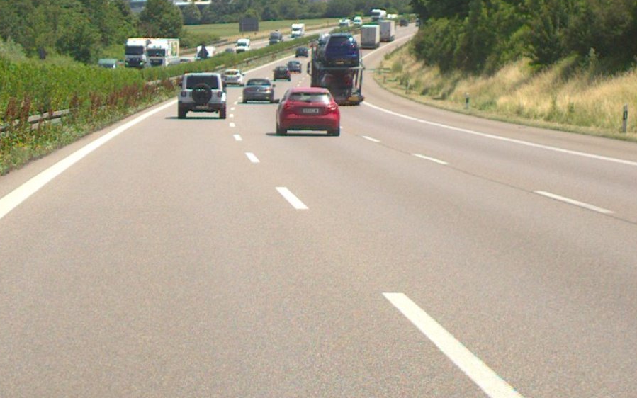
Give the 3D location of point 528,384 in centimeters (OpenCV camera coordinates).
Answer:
(108, 95, 1268)

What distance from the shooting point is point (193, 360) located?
13.5 m

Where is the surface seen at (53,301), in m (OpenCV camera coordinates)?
(-1.85, 0.71, 16.95)

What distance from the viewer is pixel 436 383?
41.3 ft

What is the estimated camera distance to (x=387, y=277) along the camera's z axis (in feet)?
63.3

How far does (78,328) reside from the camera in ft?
49.6

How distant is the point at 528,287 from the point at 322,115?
50673 mm

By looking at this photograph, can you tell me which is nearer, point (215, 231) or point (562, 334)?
point (562, 334)

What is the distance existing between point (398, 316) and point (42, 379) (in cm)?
422

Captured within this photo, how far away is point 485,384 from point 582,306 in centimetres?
454

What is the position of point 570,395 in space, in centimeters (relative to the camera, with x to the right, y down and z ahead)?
(125, 97, 1225)

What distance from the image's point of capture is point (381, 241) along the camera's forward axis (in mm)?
23869

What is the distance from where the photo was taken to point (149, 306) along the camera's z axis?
1667cm

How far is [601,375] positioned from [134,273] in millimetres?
7012

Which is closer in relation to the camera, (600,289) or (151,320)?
(151,320)

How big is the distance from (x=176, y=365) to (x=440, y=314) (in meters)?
3.53

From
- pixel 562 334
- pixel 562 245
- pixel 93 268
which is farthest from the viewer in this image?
pixel 562 245

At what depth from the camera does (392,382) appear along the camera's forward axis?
12.6m

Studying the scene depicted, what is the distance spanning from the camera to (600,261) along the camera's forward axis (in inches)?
849

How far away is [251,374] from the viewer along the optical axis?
1289 cm

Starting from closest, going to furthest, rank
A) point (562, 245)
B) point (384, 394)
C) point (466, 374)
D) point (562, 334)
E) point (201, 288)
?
point (384, 394), point (466, 374), point (562, 334), point (201, 288), point (562, 245)

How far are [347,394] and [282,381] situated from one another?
1.98ft
